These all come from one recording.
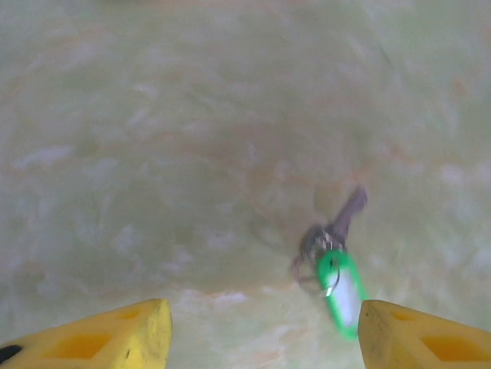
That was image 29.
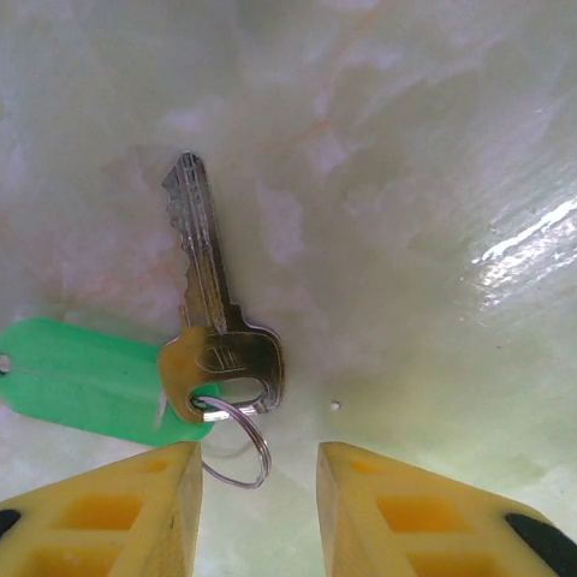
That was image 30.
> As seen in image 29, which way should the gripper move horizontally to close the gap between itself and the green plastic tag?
right
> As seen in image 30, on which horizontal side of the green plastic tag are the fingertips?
right
